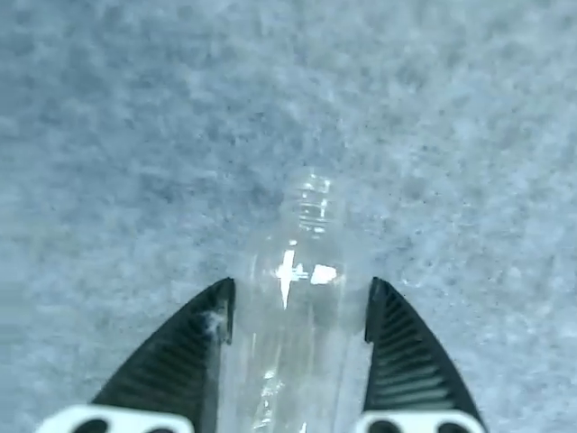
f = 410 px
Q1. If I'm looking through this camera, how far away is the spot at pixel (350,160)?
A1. 5.0 in

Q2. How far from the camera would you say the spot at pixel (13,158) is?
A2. 5.1 in

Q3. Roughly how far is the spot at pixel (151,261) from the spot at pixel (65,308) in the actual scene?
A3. 1.6 in

